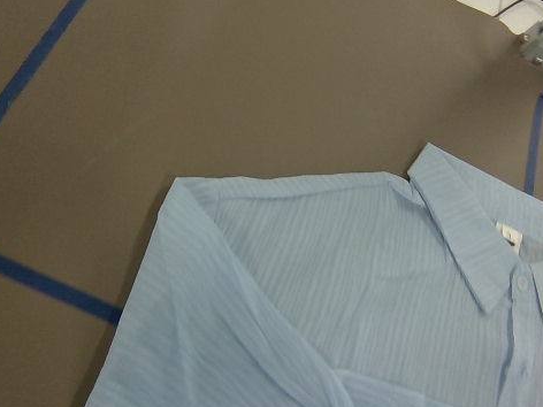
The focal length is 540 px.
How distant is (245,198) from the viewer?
0.38 m

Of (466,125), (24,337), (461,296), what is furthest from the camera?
(466,125)

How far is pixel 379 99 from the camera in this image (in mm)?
452

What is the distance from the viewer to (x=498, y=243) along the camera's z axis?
0.44 metres

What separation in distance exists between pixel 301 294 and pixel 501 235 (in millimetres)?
189

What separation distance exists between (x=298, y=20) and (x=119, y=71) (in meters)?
0.16

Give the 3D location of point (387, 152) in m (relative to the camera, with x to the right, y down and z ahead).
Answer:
(0.093, -0.041, 0.434)

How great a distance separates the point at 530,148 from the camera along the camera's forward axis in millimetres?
492

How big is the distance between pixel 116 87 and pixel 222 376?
0.21m

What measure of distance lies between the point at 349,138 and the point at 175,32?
0.517ft

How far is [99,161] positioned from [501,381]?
0.32 meters

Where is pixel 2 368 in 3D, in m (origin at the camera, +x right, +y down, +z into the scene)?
(-0.147, 0.090, 0.290)

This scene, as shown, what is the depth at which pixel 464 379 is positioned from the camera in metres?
0.38

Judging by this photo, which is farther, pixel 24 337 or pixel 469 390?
pixel 469 390

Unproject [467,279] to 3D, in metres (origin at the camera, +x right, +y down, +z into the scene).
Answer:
(0.151, 0.059, 0.415)

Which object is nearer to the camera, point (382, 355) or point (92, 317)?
point (92, 317)

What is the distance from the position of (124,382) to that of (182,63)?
0.748 ft

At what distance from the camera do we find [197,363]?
0.33 meters

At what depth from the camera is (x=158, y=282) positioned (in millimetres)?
334

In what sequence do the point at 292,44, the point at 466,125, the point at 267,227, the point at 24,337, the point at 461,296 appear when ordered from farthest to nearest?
the point at 466,125
the point at 292,44
the point at 461,296
the point at 267,227
the point at 24,337

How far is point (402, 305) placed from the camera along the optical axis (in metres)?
0.39

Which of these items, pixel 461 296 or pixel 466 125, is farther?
pixel 466 125

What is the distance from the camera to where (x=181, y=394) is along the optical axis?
0.32m
